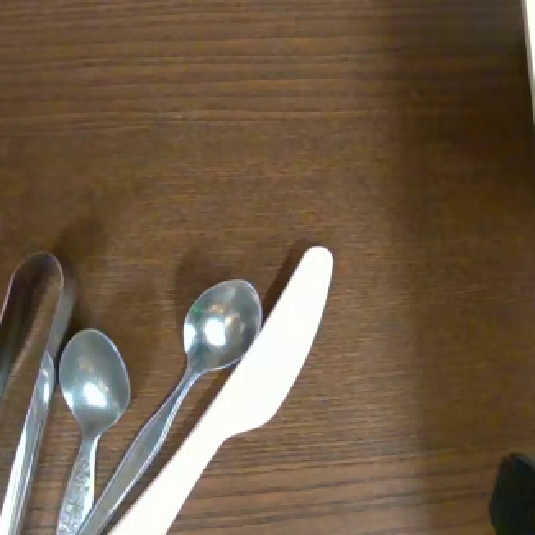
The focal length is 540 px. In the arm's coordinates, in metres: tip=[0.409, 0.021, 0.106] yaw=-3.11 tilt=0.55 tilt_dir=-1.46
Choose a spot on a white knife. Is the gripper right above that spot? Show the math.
White knife: pixel (260, 370)
Spot straight below the gripper: (254, 411)
Gap right in the image ≈ 0.002 m
Gap up in the image ≈ 0.017 m
Image right, in the arm's axes = (cos(yaw), sin(yaw)) = (cos(-3.11), sin(-3.11)) = (-1.000, -0.032)
Image up, in the arm's axes = (-sin(yaw), cos(yaw)) = (0.032, -1.000)
Move = gap right × image right + gap up × image up = 0.002 × (-1.000, -0.032) + 0.017 × (0.032, -1.000) = (-0.001, -0.017) m
Target = tip + move = (0.409, 0.021) + (-0.001, -0.017) = (0.408, 0.004) m
Distance to move = √((-0.001)² + (-0.017)²) = 0.017 m
Lined up (within 0.02 m)? 0.017 < 0.02, so yes
